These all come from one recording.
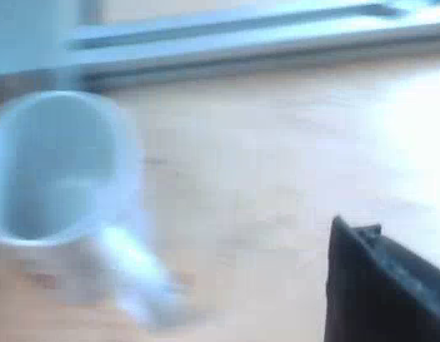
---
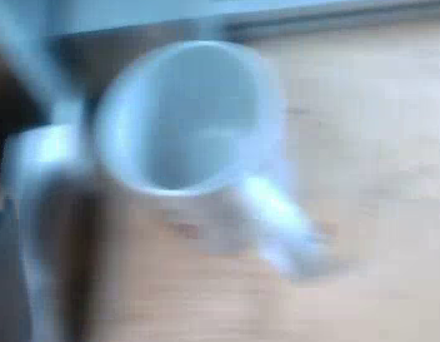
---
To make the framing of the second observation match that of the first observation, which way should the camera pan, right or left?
right
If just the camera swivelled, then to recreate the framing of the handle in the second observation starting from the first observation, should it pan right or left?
left
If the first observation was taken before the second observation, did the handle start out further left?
yes
